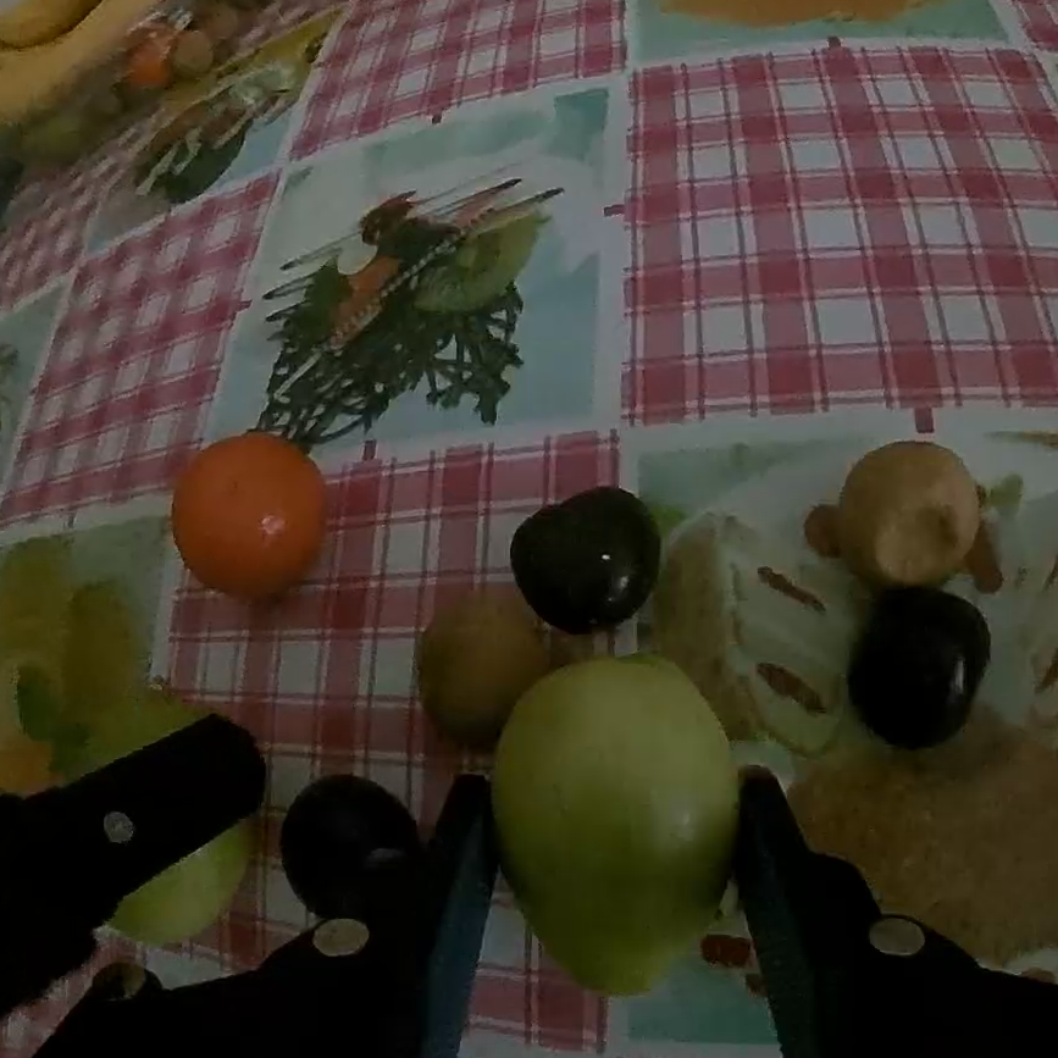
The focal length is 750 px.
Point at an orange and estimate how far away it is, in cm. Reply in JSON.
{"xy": [248, 508], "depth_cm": 14.5}
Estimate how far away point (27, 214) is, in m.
0.296
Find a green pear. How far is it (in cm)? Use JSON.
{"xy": [614, 782], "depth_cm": 10.5}
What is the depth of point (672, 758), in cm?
10.7
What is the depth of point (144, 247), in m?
0.232
